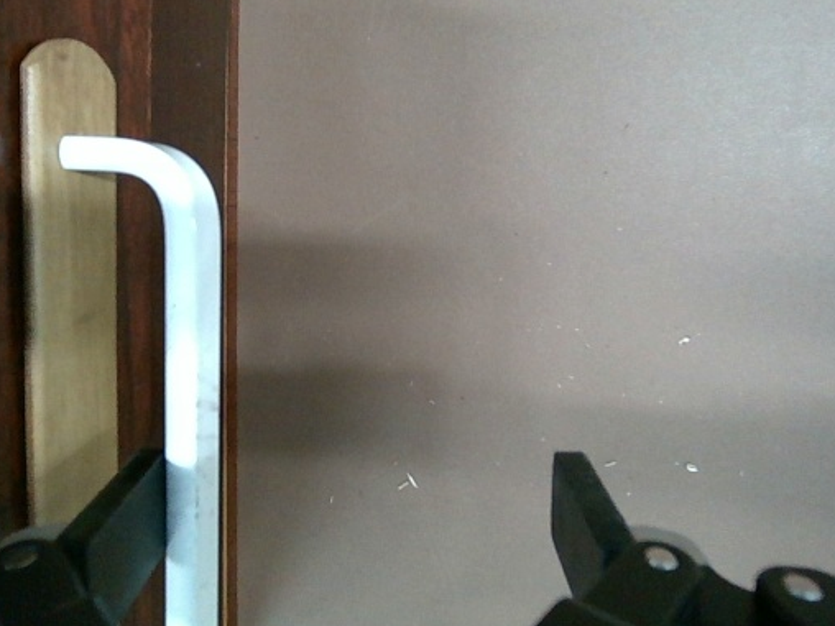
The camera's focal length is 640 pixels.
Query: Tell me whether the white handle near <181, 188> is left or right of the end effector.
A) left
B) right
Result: A)
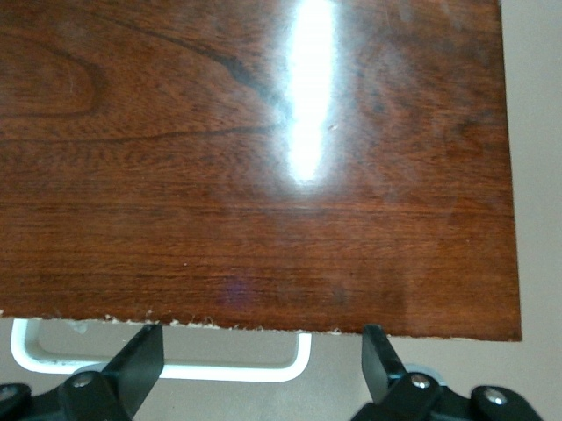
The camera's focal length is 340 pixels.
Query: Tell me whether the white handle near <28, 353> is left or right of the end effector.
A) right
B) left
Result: B)
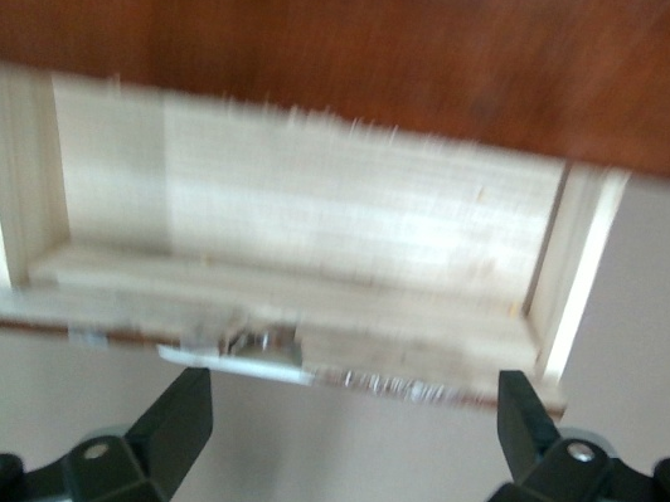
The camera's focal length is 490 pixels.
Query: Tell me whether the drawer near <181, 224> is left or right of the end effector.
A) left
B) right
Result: A)
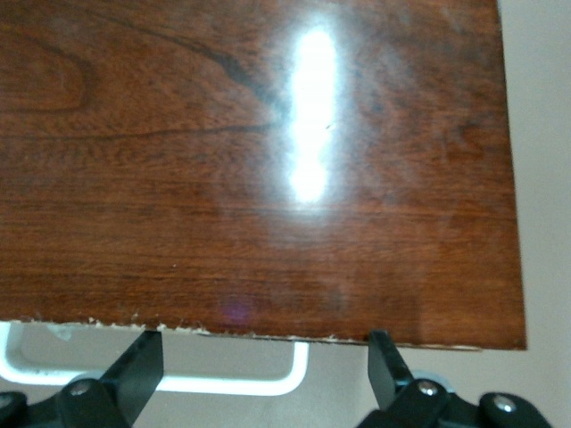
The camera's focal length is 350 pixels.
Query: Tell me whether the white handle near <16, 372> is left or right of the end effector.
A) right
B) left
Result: B)
